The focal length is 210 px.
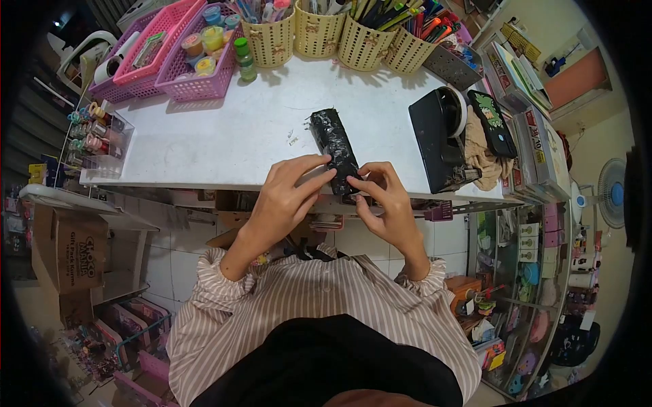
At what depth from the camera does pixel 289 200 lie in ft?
0.745

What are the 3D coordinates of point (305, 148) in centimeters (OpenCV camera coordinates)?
(-2.3, -7.2, 29.1)

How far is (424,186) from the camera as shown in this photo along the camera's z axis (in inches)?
11.93

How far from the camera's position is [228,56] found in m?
0.275

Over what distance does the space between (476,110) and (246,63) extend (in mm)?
432

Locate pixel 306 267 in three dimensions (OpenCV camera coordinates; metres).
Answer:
(-0.031, 0.139, 0.409)

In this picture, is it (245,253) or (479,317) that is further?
(479,317)

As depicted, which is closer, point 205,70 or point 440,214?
point 205,70

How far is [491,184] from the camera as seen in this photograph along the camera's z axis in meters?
0.311

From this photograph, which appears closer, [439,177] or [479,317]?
[439,177]

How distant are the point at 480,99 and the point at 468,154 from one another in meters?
0.155

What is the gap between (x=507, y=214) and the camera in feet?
3.448

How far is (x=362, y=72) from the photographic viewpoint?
32.5 cm

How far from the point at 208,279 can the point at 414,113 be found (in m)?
0.440

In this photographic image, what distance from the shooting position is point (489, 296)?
0.896 metres

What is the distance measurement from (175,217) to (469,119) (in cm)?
99.8

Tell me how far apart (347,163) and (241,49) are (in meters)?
0.227

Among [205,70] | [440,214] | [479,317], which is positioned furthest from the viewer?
[479,317]

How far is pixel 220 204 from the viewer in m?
0.549

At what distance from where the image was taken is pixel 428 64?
13.29 inches

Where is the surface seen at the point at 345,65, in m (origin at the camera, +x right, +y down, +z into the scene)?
(0.043, -0.241, 0.322)

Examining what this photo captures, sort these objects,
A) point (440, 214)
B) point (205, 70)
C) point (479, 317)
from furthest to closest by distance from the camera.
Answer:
point (479, 317) > point (440, 214) > point (205, 70)

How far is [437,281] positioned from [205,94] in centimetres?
50.4
